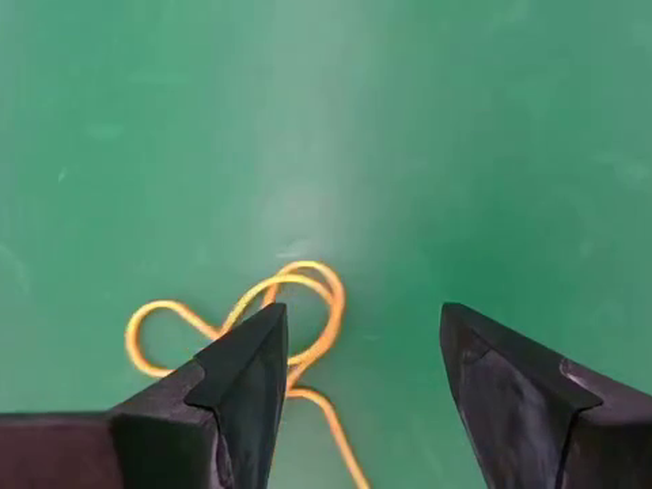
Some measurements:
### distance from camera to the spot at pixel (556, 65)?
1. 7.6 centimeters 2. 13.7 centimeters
2

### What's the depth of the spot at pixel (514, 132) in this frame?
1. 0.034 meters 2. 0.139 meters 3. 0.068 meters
2

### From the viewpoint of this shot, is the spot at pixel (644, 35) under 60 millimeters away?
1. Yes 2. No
2

